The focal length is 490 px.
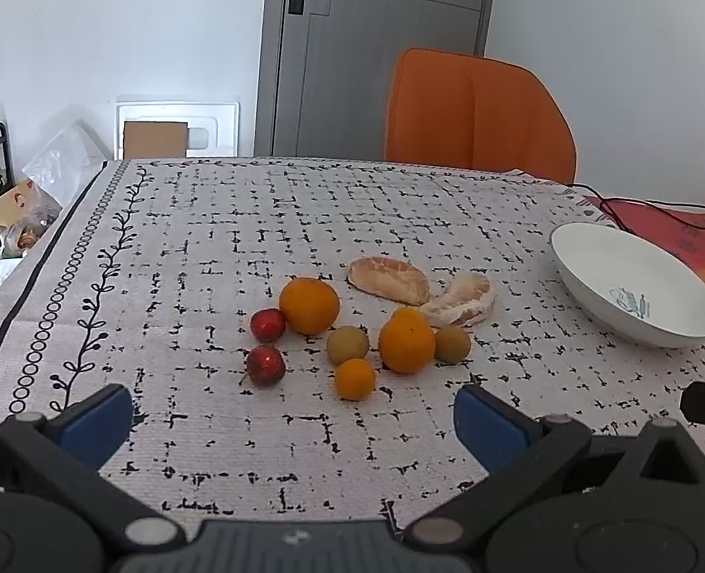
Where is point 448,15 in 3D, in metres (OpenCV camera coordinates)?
(0.399, -1.045, 1.676)

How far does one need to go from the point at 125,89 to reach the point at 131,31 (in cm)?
22.1

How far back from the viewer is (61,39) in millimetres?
1367

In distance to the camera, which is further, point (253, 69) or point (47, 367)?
point (253, 69)

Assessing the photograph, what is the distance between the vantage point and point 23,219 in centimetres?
140.9

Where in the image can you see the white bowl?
[635,287]

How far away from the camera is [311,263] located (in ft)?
1.337

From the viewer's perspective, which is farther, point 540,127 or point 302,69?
point 302,69

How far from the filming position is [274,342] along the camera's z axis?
1.074 ft

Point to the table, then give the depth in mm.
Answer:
(234, 228), 446 mm

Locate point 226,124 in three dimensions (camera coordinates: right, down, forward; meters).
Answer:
(-0.458, -0.599, 1.696)

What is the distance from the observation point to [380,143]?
1902 mm

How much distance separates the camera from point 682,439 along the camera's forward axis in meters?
0.079

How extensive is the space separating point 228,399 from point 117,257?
18.4 cm

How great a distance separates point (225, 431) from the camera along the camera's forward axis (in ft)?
0.829

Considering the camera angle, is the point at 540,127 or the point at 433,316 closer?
the point at 433,316

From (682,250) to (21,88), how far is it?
2021 mm

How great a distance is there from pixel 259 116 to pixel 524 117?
107.6cm

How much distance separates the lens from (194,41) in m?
1.522
